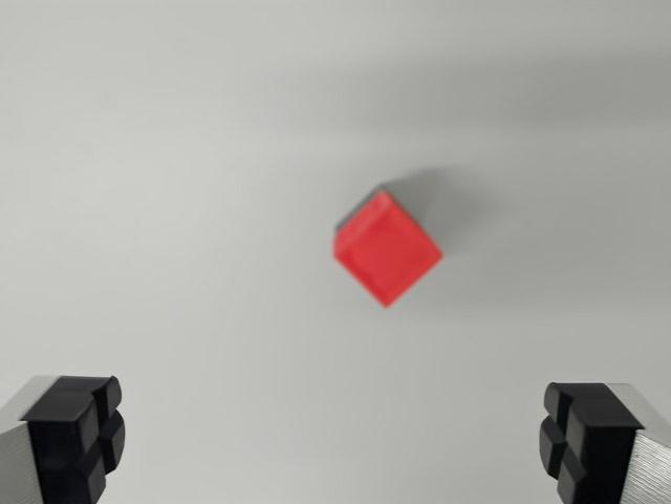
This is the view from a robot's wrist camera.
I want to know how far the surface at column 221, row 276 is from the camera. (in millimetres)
471 millimetres.
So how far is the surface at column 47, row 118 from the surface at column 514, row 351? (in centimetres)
45.0 centimetres.
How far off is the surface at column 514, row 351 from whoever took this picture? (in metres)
0.493 metres.
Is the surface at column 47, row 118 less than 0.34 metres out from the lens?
No.
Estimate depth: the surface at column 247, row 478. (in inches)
20.5 inches.
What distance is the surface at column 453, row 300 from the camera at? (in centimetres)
48.0 centimetres.
